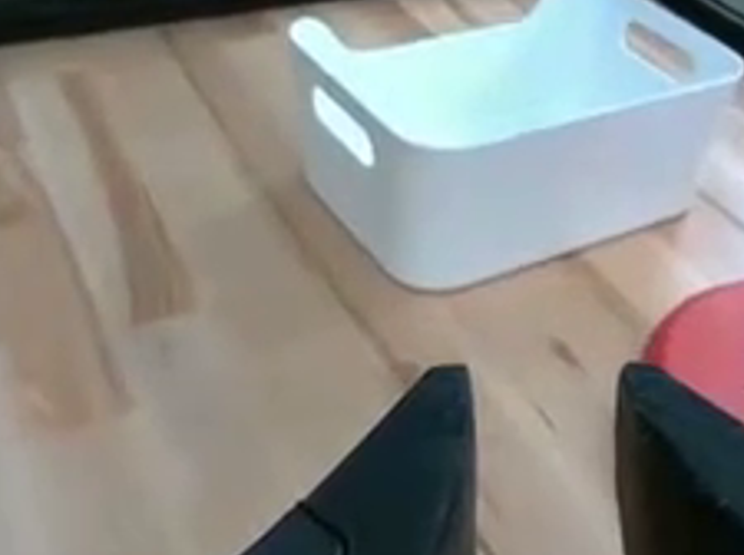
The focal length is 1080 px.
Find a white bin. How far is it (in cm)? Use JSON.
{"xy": [504, 143], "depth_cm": 45.0}
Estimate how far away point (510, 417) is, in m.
0.43
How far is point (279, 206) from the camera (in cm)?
53.6
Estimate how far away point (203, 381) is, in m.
0.43
